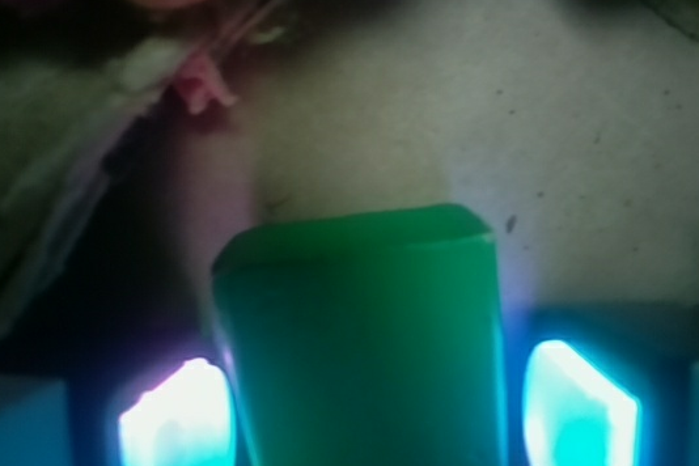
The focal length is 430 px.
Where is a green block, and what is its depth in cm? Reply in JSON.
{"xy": [360, 321], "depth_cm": 6.1}
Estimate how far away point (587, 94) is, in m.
0.077
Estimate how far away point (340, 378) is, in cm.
6.2
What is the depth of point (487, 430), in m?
0.065
